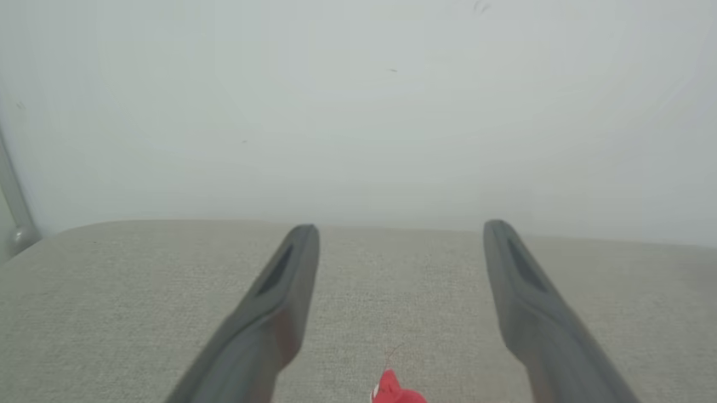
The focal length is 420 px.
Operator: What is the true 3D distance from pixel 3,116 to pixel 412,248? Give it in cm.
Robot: 61.7
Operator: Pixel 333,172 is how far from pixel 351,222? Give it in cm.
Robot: 9.0
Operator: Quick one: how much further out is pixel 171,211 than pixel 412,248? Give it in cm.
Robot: 24.4
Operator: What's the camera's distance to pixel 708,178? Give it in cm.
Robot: 60.3
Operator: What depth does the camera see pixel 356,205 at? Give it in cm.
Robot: 67.0
